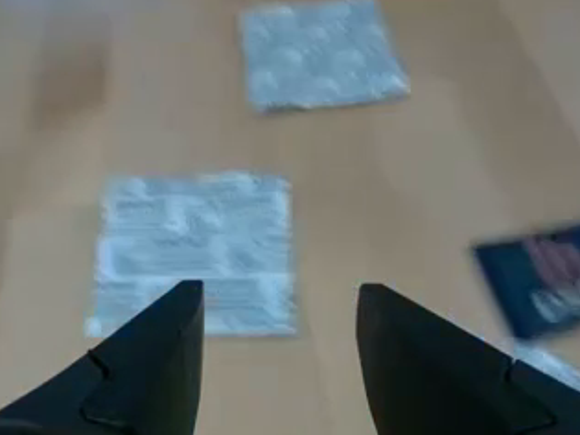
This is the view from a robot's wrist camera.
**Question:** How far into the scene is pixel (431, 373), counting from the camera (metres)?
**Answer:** It's roughly 0.078 metres from the lens.

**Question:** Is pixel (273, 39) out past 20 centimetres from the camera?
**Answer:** Yes

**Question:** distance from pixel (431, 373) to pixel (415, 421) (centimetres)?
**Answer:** approx 1.0 centimetres

